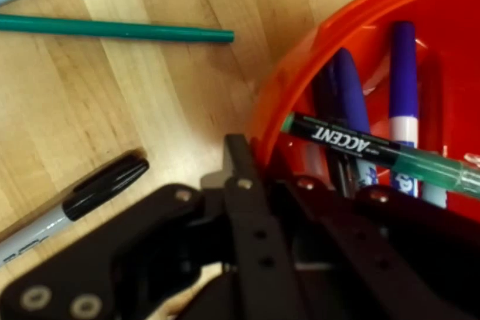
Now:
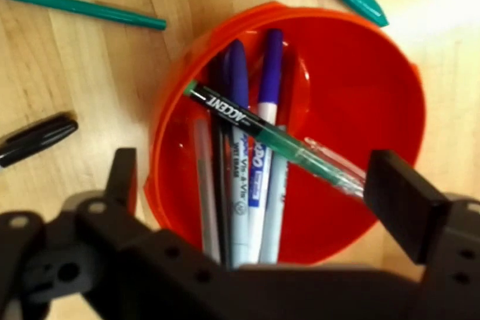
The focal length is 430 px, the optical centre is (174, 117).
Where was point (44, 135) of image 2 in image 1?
[113, 179]
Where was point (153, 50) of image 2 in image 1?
[223, 66]
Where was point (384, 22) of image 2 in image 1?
out of view
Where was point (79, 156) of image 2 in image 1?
hidden
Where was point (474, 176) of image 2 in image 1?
out of view
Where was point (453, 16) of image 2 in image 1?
out of view
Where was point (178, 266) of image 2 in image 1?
on the gripper
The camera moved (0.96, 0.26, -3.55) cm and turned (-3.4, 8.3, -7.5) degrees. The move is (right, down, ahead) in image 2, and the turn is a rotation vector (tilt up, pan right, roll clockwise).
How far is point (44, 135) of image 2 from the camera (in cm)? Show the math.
Same point in image 1: (113, 179)
Lens distortion: small
Corrected for the turn = (113, 179) rotated by (3.4, -8.3, 7.5) degrees = (42, 142)
Parallax in y = 142 − 135 = 7 px, too small to triangulate
Depth ≈ 25.7 cm
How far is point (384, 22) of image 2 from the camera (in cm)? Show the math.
Same point in image 1: out of view, so can't triangulate
Depth ≈ 27.7 cm
